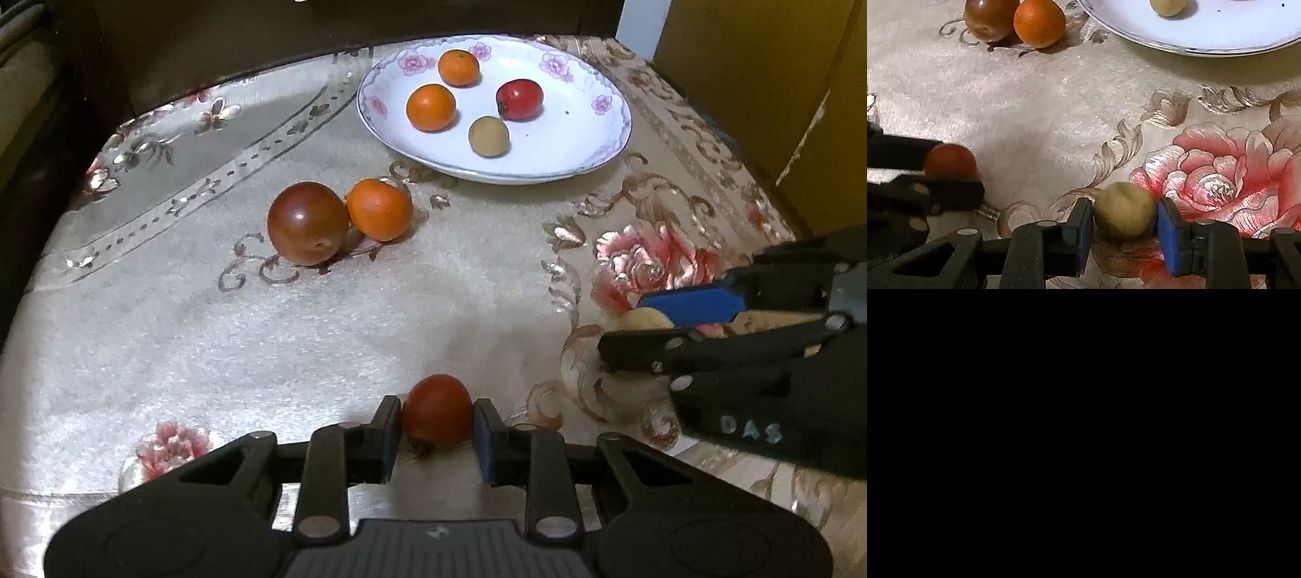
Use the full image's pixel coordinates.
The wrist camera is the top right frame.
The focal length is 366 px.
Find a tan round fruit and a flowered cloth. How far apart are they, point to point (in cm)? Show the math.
Tan round fruit: pixel (1124, 209), depth: about 13.8 cm
Flowered cloth: pixel (1224, 165), depth: about 17.8 cm
Difference in the image plane: about 5.1 cm
Depth difference = 17.8 - 13.8 = 4.0 cm
Total distance = sqrt(difference in the image plane^2 + depth difference^2) = sqrt(5.1^2 + 4.0^2) = 6.5 cm
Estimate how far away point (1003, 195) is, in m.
0.181
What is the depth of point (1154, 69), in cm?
21.7
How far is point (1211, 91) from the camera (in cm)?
20.3
